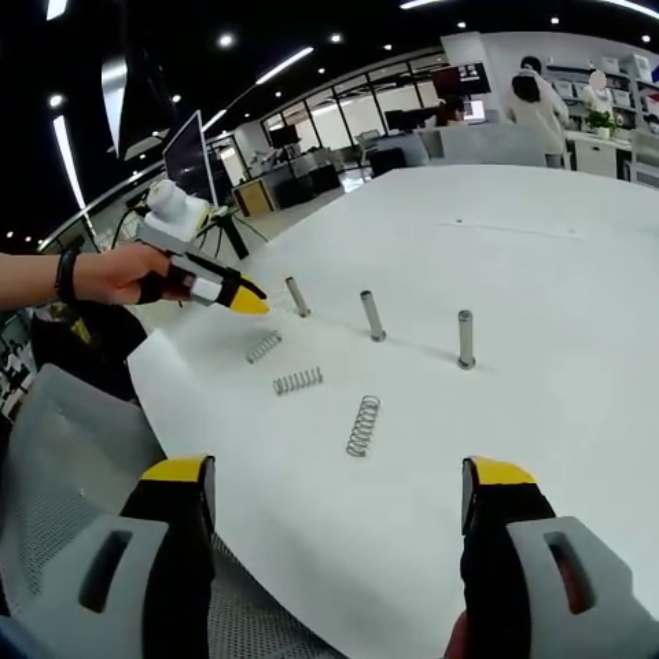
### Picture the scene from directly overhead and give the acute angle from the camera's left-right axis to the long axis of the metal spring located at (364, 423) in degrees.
About 70 deg.

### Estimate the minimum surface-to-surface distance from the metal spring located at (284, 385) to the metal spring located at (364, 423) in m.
About 0.057 meters.

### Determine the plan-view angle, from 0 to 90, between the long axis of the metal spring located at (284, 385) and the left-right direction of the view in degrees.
About 8 deg.

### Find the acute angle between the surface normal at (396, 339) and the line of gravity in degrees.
About 0 deg.

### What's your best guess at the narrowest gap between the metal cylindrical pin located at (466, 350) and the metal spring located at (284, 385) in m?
About 0.137 meters.

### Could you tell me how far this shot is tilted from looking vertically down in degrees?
About 55 deg.

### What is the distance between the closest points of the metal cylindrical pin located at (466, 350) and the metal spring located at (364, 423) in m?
About 0.080 meters.

